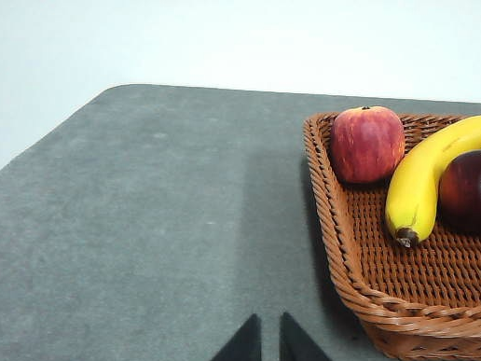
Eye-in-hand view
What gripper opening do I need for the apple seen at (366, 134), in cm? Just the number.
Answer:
6.6
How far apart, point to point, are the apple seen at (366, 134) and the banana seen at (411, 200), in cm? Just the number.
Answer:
7.8
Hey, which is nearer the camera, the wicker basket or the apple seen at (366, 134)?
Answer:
wicker basket
